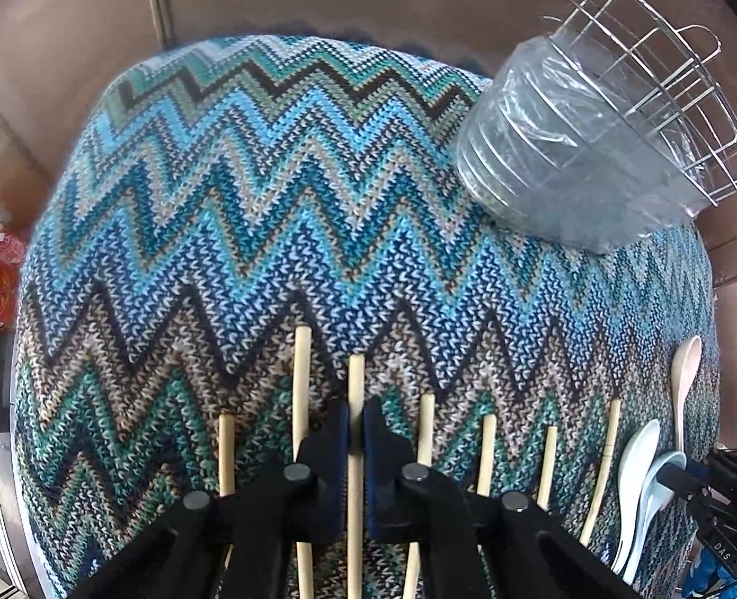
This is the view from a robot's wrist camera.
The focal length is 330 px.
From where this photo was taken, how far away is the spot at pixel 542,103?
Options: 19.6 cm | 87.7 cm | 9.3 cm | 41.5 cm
9.3 cm
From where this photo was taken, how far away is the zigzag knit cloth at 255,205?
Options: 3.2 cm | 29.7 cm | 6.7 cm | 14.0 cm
14.0 cm
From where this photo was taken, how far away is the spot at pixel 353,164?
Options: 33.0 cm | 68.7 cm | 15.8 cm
15.8 cm
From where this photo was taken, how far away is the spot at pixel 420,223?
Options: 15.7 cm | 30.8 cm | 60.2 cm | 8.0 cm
15.7 cm
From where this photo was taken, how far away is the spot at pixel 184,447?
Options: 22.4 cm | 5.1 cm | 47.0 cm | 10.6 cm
10.6 cm
